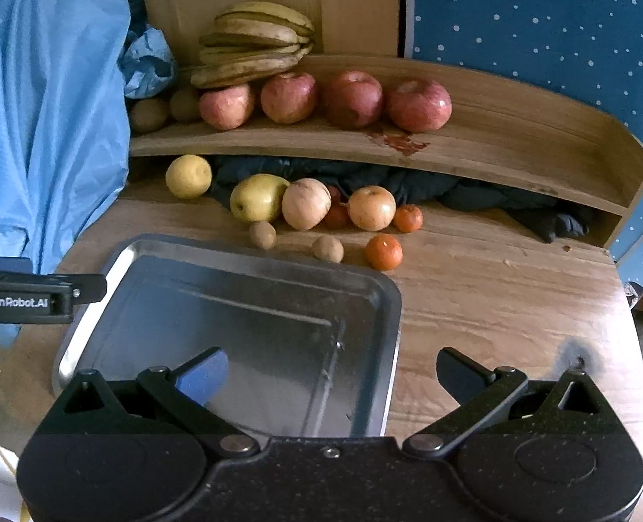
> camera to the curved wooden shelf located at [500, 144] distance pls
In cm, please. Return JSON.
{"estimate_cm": 30.9}
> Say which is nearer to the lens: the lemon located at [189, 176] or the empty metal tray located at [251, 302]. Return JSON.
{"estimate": "empty metal tray"}
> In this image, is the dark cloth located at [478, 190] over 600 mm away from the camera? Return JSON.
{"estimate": false}
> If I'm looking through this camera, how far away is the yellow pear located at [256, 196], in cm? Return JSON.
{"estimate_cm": 30.8}
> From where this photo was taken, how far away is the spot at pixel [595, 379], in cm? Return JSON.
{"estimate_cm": 19.6}
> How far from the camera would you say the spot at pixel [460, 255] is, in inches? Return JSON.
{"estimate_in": 11.8}
